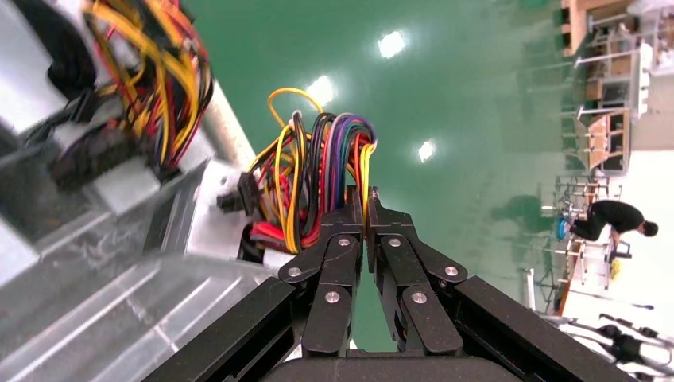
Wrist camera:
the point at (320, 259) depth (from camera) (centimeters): 11
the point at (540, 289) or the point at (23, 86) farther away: point at (540, 289)
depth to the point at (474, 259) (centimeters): 307
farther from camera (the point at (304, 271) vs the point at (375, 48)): point at (375, 48)
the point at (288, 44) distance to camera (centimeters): 158
